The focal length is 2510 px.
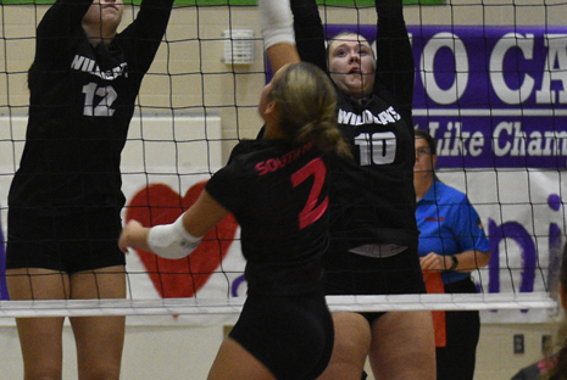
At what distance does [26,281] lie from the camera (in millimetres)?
8590

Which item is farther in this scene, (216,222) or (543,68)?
(543,68)

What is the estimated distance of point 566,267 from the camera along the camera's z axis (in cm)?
477

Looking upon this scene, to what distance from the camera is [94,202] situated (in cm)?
872

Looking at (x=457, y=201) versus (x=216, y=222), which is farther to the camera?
(x=457, y=201)

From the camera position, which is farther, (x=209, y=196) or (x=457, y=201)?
(x=457, y=201)

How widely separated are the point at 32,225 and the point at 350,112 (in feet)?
3.82

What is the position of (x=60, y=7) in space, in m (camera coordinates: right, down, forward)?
(-0.77, -0.63, 8.67)

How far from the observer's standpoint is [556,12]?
1716cm

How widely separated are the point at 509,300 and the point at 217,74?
8.08 meters

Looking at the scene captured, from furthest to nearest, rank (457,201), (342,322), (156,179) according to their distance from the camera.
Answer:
1. (156,179)
2. (457,201)
3. (342,322)

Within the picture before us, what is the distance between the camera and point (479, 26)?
16971mm

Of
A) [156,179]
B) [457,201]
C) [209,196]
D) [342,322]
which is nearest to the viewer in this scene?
[209,196]

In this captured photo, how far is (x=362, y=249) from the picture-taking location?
858cm

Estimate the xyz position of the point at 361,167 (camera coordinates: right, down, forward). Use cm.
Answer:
(26, -8, 848)

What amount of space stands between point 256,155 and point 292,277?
35 cm

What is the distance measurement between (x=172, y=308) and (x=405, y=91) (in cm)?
118

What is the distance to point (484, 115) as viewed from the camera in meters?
17.2

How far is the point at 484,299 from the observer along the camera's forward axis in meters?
8.85

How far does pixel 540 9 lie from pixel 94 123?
28.9ft

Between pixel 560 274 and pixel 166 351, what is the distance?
37.7 ft

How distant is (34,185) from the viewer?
8.66 metres

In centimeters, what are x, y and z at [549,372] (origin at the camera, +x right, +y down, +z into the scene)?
(47, 32, 449)
